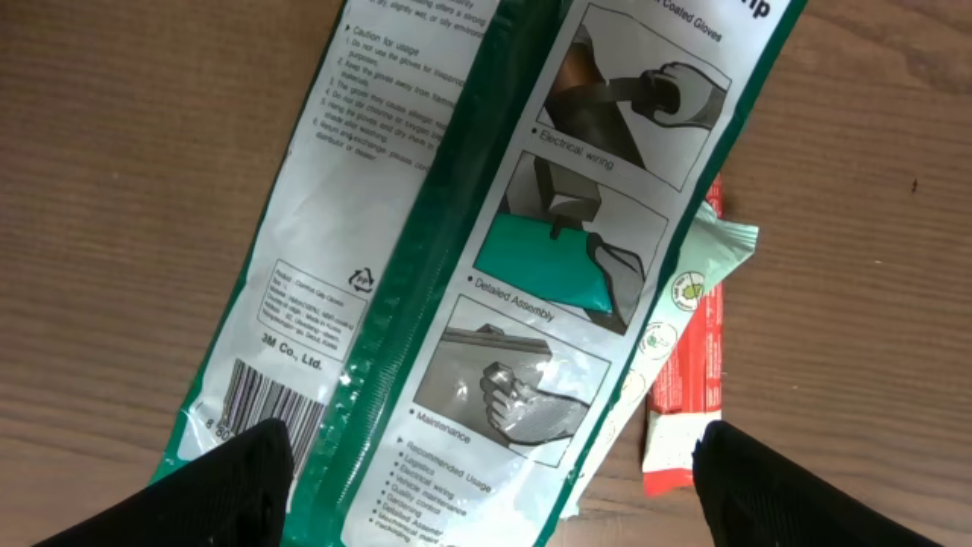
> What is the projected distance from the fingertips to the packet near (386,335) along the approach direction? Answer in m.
Roughly 0.061 metres ahead of the tips.
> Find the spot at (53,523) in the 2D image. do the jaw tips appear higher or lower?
The jaw tips are higher in the 2D image.
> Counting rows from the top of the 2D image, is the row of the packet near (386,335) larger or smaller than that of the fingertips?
The row number is smaller for the packet near (386,335).
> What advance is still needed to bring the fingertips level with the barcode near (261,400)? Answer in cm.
That'd be 5.9 centimetres.
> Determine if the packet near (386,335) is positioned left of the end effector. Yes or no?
yes
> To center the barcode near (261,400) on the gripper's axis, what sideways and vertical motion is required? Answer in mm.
The gripper should go 76 millimetres left and 39 millimetres down.
